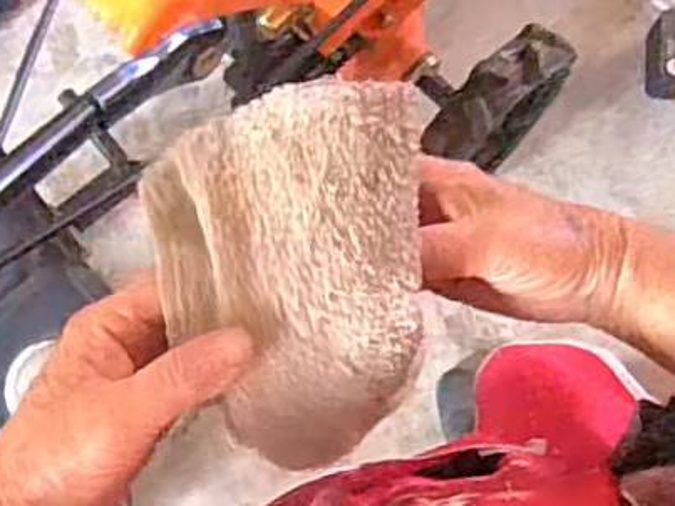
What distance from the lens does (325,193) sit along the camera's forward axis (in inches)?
13.80

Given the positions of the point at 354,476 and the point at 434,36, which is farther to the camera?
the point at 434,36

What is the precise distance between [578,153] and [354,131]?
1.094 meters

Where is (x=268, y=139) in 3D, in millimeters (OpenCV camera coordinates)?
(-27, -45, 369)

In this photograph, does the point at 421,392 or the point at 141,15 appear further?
the point at 421,392

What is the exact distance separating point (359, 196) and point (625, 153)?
112.0 cm

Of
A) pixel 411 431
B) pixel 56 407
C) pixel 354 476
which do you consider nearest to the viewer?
pixel 56 407

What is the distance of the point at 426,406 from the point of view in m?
1.309

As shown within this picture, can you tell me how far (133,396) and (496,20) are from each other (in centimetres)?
116.1

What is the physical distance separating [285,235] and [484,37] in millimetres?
1105

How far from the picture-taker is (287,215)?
359 mm

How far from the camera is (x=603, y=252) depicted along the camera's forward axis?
38.8 centimetres

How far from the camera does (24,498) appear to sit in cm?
34.3

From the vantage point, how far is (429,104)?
4.244ft

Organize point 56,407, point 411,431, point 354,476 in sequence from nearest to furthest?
1. point 56,407
2. point 354,476
3. point 411,431

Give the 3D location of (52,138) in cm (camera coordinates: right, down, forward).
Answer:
(-17.7, -7.1, 58.3)

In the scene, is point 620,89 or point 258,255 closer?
point 258,255

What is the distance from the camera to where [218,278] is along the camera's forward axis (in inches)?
14.18

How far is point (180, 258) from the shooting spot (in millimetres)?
366

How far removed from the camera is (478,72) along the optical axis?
1090 millimetres

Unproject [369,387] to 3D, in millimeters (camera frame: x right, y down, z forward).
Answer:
(13, 55, 382)

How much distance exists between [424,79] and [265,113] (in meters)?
0.926

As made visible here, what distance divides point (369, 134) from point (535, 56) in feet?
2.696
